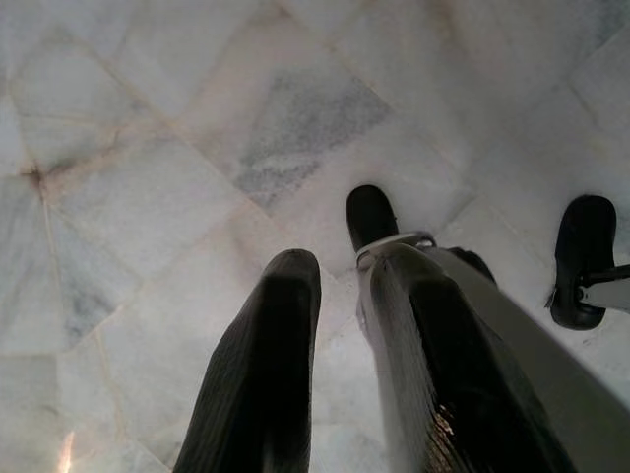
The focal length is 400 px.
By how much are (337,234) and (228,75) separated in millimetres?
306

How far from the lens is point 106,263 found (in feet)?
2.29

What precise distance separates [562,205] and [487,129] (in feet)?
0.54

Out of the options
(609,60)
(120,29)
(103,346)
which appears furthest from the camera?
(103,346)

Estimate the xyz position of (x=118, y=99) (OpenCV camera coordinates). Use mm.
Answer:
(-328, -230, 658)

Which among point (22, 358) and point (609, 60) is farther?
point (22, 358)

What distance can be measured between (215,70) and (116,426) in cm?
65.6

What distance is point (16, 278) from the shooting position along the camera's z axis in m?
0.72

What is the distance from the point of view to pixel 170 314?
69.8 centimetres

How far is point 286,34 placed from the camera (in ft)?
2.02

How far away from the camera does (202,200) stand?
665mm

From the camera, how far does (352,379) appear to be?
2.225ft

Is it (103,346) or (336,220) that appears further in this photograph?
(103,346)

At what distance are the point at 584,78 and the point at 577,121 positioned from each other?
0.206 feet

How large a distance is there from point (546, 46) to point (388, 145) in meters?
0.27

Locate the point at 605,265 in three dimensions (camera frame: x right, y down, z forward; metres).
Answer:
(0.431, 0.041, 0.591)

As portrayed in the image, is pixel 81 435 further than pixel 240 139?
Yes

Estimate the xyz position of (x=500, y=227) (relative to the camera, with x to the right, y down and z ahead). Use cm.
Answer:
(28.9, -1.7, 62.6)

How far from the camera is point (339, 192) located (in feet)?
2.10

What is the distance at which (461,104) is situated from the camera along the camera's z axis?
0.61m

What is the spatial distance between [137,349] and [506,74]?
76.0 cm

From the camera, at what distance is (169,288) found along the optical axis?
0.69 meters

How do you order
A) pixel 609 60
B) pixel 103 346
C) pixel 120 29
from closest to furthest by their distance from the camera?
pixel 609 60
pixel 120 29
pixel 103 346
